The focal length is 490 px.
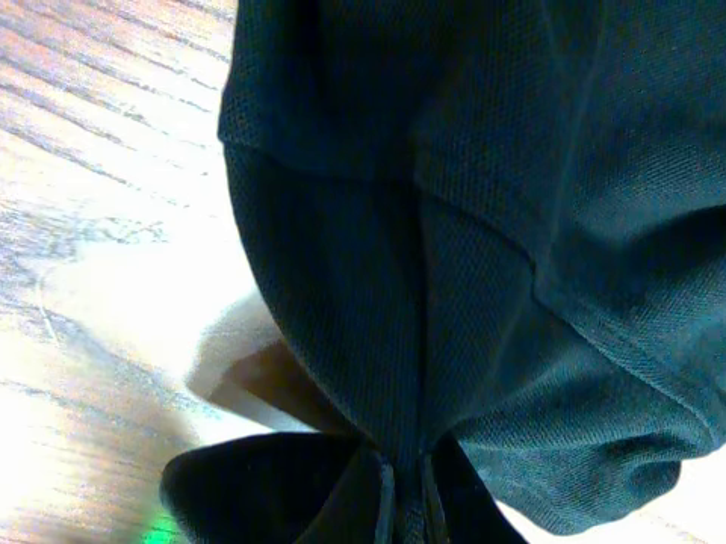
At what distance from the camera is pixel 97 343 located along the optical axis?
153 millimetres

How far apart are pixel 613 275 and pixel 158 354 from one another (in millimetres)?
136

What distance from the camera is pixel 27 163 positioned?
129mm

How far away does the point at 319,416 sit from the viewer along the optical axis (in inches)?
6.35

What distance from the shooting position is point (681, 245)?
0.423 feet

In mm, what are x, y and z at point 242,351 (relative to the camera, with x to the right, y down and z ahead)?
(-36, 24, 152)

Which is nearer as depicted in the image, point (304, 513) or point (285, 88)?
point (285, 88)

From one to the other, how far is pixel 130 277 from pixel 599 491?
165 millimetres

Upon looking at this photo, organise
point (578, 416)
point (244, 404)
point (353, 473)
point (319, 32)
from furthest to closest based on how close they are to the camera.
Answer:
point (244, 404) > point (578, 416) > point (319, 32) > point (353, 473)

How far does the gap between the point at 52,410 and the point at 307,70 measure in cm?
13.5

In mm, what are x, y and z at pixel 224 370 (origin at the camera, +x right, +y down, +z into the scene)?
(-42, 31, 156)

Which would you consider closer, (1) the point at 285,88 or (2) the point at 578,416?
(1) the point at 285,88

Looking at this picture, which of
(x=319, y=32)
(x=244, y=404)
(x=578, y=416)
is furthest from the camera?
(x=244, y=404)

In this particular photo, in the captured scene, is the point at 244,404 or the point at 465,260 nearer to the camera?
the point at 465,260

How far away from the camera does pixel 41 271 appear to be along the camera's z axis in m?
0.142

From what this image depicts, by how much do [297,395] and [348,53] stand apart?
102mm

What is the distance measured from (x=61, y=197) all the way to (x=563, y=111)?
0.127 m

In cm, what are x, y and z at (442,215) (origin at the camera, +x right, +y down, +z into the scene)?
(1.9, -1.4, 11.8)

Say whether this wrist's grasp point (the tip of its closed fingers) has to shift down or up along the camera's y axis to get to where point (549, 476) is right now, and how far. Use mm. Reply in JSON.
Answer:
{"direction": "down", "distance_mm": 36}

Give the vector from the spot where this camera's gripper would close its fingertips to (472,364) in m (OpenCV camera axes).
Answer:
(0.018, -0.012, 0.019)

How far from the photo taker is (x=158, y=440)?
17.0 centimetres

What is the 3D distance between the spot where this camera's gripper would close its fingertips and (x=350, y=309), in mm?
34

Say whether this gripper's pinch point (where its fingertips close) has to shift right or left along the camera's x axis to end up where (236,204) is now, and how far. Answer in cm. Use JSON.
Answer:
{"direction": "left", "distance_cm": 3.9}

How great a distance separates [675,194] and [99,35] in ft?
0.476

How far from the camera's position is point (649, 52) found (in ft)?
0.353

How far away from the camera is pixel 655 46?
0.107 meters

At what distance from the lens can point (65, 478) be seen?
0.589ft
